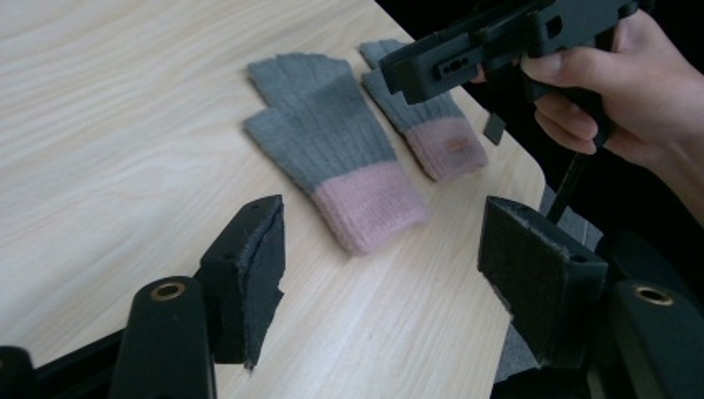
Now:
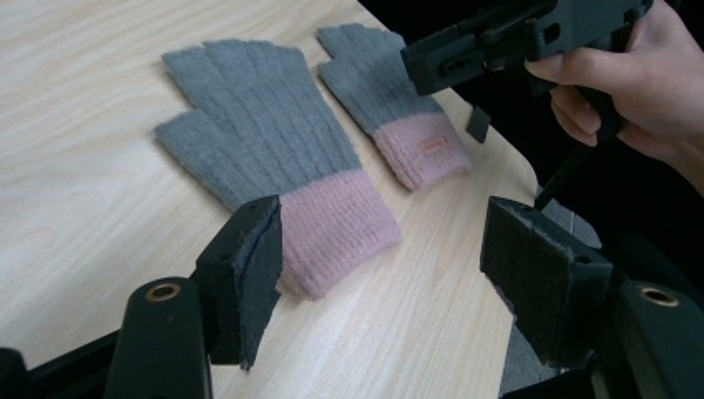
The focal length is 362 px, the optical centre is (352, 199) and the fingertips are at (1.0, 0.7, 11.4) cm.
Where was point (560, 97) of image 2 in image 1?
[549, 105]
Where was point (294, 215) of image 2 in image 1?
[348, 191]
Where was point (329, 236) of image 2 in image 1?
[373, 209]
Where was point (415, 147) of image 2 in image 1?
[440, 145]
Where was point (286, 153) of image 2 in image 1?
[339, 145]
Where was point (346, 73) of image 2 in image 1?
[384, 82]
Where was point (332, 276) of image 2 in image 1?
[376, 239]
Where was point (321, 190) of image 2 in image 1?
[366, 174]
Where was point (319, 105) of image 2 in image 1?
[363, 107]
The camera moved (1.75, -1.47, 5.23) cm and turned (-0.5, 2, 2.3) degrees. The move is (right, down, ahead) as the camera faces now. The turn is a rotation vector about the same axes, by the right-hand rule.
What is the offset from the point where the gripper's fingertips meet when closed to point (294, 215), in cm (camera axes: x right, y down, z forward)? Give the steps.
Same point in image 1: (348, 191)
Lens distortion: small
Without the rotation = (348, 191) rotated by (0.5, -2, -2.3) degrees = (335, 188)
Parallax in x = 335 - 294 = 41 px
Pixels from centre = 335 - 352 = -17 px
Depth = (focal length * move right - pixels from centre * move ahead) / parallax = (362 * 1.75 - (-17) * 5.23) / 41 = (633.5 - (-88.91)) / 41 = 722.41 / 41 = 17.6 cm
Right of the camera = (x - centre x) * depth / focal length = (294 - 352) * 17.6 / 362 = -2.8 cm
Down from the camera = (y - centre y) * depth / focal length = (215 - 199) * 17.6 / 362 = 0.8 cm
From the fingertips = (right, down, depth) - fingertips = (-2.8, 0.8, 17.6) - (1.0, 0.7, 11.4) = (-3.8, 0.1, 6.2) cm
If I closed now, would that point be between the fingertips? no
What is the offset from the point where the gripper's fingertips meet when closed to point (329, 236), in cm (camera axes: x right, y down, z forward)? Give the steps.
Same point in image 1: (373, 209)
Lens distortion: small
Without the rotation = (373, 209) rotated by (0.5, -2, -2.3) degrees = (361, 205)
Parallax in x = 361 - 329 = 32 px
Pixels from centre = 361 - 352 = 9 px
Depth = (focal length * move right - pixels from centre * move ahead) / parallax = (362 * 1.75 - 9 * 5.23) / 32 = (633.5 - 47.07) / 32 = 586.43 / 32 = 18.3 cm
Right of the camera = (x - centre x) * depth / focal length = (329 - 352) * 18.3 / 362 = -1.2 cm
Down from the camera = (y - centre y) * depth / focal length = (236 - 199) * 18.3 / 362 = 1.9 cm
From the fingertips = (right, down, depth) - fingertips = (-1.2, 1.9, 18.3) - (1.0, 0.7, 11.4) = (-2.2, 1.2, 6.9) cm
If I closed now, would that point be between the fingertips? no
